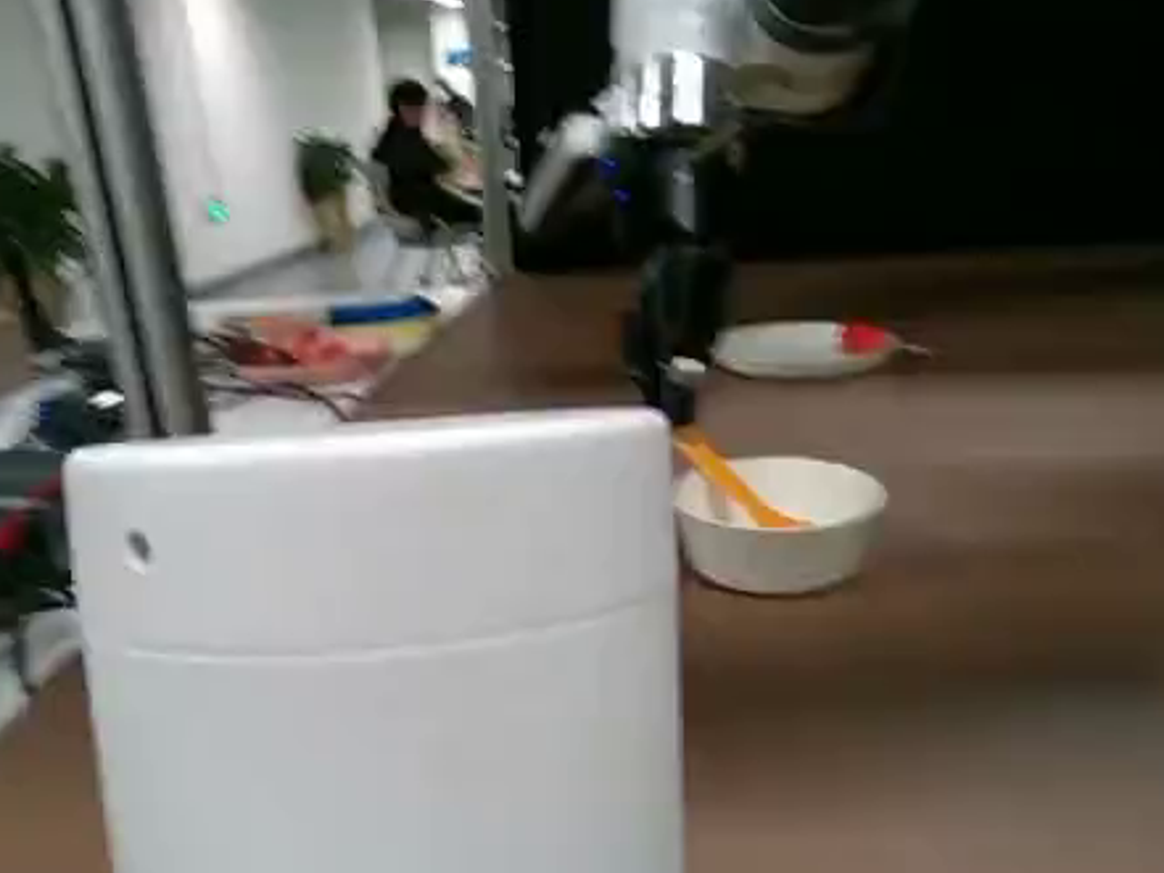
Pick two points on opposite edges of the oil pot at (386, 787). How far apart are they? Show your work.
Physical size ≈ 5.3 cm
Opposite edges: (107, 828), (681, 789)
Size in pixels = √((681 - 107)² + (828 - 789)²) = 575 px
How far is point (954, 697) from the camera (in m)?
0.463
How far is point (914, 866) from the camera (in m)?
0.367
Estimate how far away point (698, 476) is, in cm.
63.8
